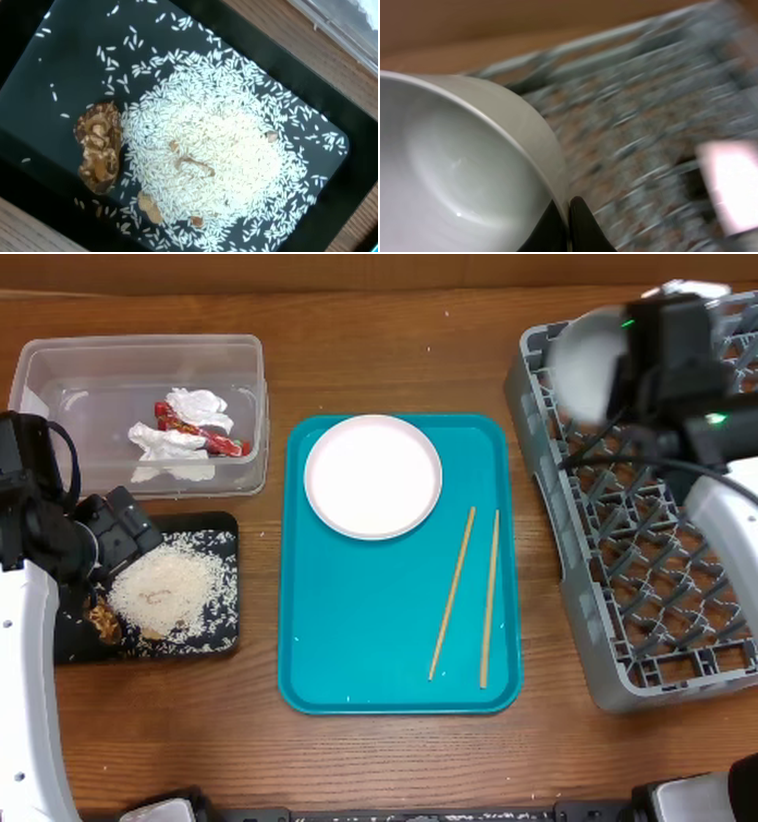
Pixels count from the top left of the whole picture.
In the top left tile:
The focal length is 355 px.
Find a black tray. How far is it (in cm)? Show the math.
Pixel: (14, 122)
Edge pixels: (91, 250), (236, 13)
Apparent span = sqrt((236 - 91)^2 + (250 - 13)^2) = 278 px
Actual span: about 19.6 cm
Depth = focal length * actual span / apparent span = 355 * 19.6 / 278 = 25.0 cm
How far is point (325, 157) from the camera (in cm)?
28.2
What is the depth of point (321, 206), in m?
0.281
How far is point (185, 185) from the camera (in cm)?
27.4
